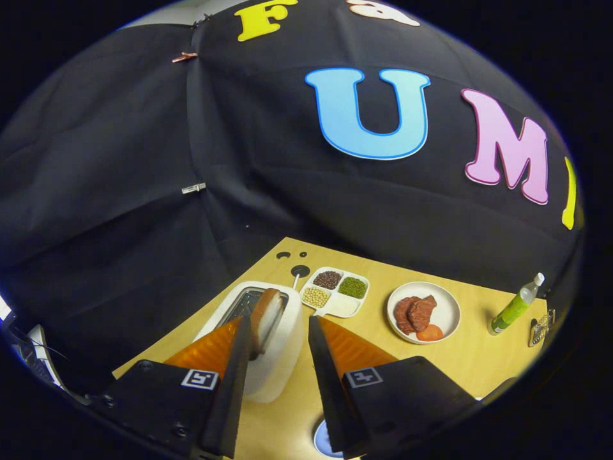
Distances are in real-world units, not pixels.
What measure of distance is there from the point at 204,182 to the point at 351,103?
2.059 ft

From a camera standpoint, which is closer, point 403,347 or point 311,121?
point 403,347

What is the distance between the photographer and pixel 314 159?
0.58m

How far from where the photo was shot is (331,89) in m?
0.43

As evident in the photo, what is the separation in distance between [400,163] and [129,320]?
1.06 m

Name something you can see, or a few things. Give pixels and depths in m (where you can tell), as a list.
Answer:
- green bottle (515, 306)
- white toaster (276, 358): 0.206 m
- pale wooden table (461, 364)
- plate (446, 313): 0.400 m
- bread slice (267, 316): 0.224 m

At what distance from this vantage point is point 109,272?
1.443ft

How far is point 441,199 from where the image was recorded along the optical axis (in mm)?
470

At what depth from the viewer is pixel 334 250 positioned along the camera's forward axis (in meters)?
0.68

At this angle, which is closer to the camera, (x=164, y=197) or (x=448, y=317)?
(x=448, y=317)

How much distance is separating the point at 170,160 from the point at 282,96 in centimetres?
45.6

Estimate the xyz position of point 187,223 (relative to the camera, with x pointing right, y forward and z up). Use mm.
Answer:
(-459, 719, 34)

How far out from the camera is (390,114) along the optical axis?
0.41 m

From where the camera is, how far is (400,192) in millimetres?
521

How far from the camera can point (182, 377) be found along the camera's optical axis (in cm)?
5.2

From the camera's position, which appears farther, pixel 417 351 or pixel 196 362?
pixel 417 351

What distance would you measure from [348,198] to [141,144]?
70.7 cm

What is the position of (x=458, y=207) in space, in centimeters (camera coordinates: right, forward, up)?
(41.3, 45.4, 7.4)
